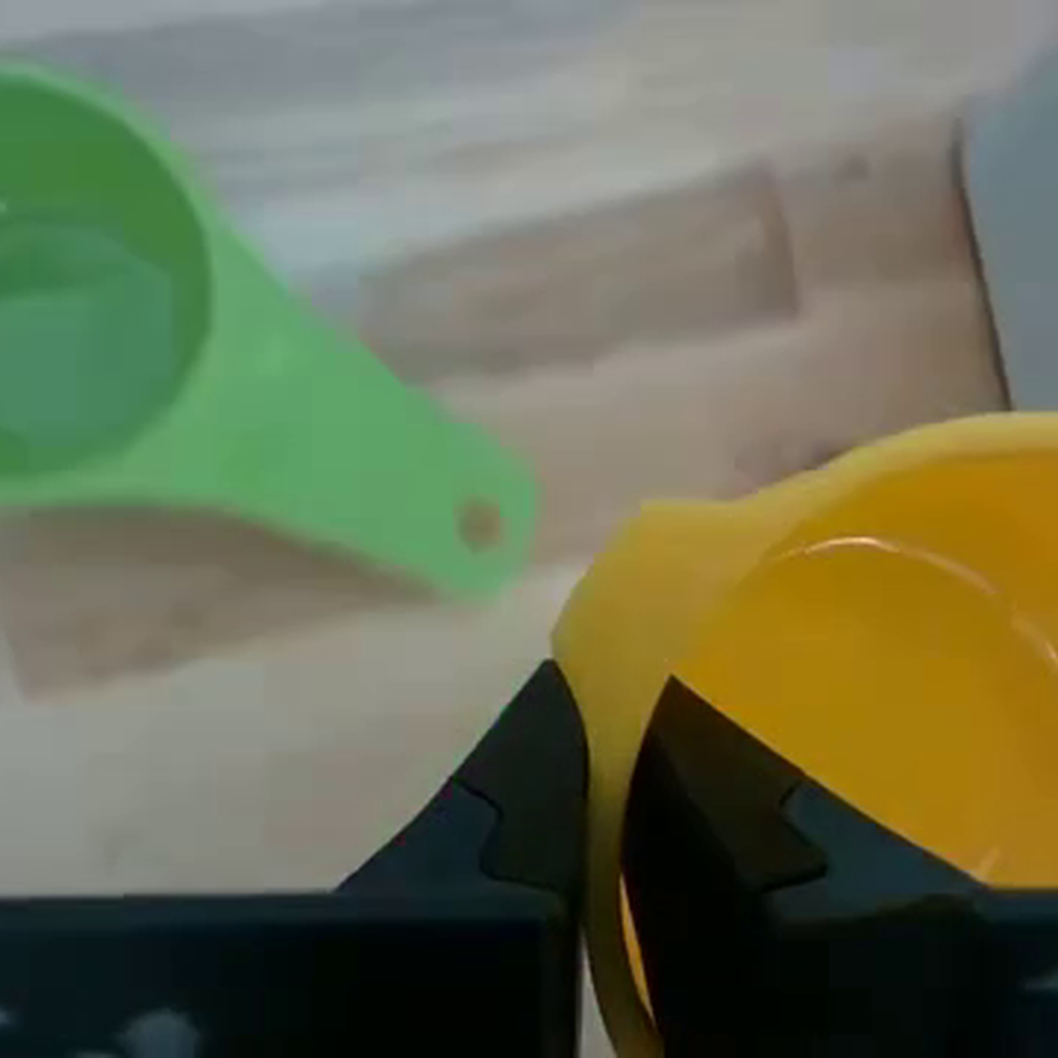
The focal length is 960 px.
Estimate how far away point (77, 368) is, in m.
0.19
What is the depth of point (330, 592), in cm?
21.0
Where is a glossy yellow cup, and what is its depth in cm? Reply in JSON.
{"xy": [1033, 621], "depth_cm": 12.1}
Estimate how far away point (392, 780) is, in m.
0.21
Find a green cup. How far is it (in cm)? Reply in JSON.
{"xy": [45, 351], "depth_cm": 19.1}
